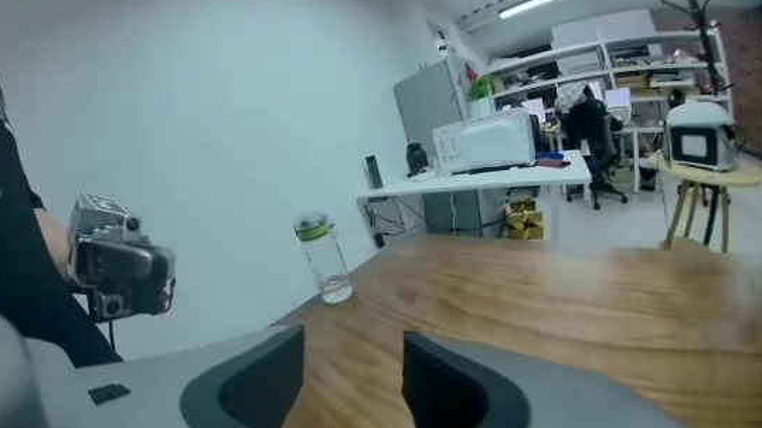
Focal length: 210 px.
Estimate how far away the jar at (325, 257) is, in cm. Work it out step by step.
Actual size ~ 6.4 cm
Endpoints: (308, 264), (340, 251)
Size in pixels = sqrt((340 - 308)**2 + (264 - 251)**2) = 35 px
Distance from the camera = focal length * actual size / size in pixels = 210 * 6.4 / 35 = 38.4 cm
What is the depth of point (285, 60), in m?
1.05
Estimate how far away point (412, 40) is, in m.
1.63
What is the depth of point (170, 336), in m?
0.76
